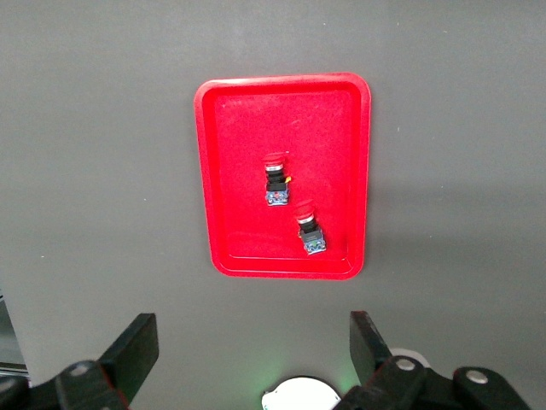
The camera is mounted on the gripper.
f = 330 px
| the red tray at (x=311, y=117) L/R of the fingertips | right |
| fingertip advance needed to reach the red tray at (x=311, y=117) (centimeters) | 37.0 |
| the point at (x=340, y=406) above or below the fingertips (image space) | below |
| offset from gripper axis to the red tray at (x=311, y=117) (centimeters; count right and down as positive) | [6.6, -17.3] |
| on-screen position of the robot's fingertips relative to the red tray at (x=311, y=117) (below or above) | below |
